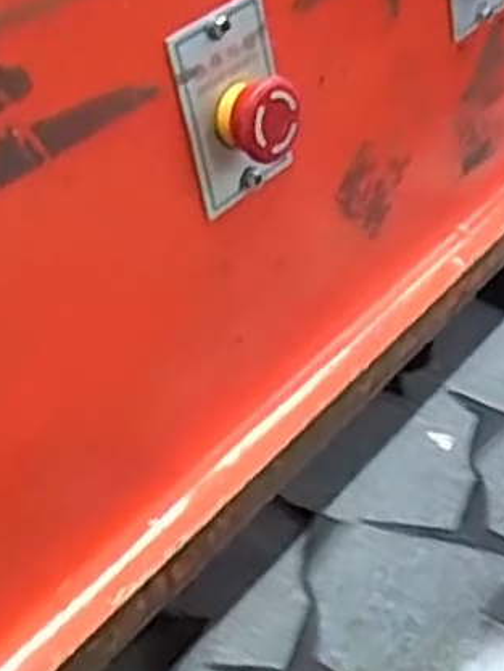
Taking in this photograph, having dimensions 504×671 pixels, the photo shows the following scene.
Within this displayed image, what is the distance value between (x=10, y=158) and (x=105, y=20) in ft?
0.219

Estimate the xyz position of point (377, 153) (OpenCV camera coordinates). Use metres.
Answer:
(0.068, -0.099, 0.586)

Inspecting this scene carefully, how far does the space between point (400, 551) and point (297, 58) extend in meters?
0.259

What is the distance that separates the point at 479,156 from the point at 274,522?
0.844 feet

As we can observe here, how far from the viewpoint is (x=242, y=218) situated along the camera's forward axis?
1.707 feet

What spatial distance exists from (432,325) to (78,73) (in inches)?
11.35

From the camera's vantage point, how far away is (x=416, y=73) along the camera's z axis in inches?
23.61

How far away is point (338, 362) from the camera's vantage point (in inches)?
23.46

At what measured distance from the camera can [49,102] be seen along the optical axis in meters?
0.413

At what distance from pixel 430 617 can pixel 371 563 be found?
46 mm

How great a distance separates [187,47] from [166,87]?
0.020m

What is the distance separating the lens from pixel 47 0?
0.400 meters

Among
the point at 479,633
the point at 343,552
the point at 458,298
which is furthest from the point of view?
the point at 458,298

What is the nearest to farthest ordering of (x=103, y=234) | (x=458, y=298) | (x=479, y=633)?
(x=103, y=234), (x=479, y=633), (x=458, y=298)

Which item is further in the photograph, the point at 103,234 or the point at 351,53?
the point at 351,53

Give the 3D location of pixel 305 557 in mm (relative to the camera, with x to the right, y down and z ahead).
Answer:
(28, 115, 588)

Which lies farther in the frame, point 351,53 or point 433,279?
point 433,279

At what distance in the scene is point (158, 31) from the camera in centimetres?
44.4

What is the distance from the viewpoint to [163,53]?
450 millimetres

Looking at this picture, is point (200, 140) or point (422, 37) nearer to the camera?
point (200, 140)

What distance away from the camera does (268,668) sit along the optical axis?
1.769 feet

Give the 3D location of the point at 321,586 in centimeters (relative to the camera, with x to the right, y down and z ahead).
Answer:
(3.6, 12.7, 57.4)

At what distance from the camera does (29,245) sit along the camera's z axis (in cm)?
44.8
